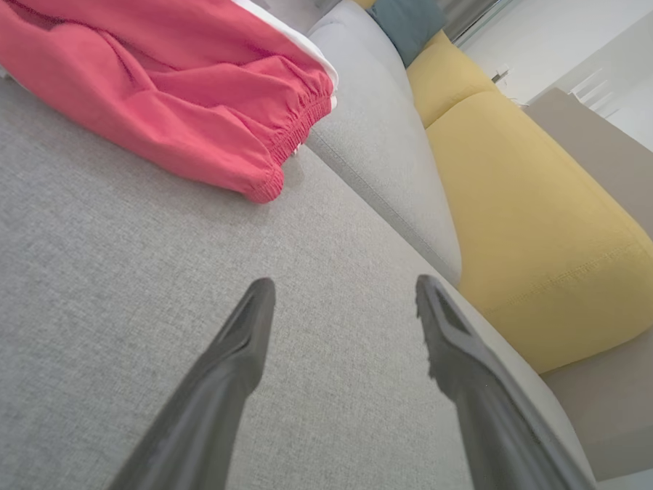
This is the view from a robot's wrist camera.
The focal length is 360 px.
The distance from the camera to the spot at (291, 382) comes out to 0.212 m.
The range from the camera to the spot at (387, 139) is 0.762 m.
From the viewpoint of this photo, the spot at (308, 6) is 2.917 m away.
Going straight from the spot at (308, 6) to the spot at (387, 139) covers 2.767 m.
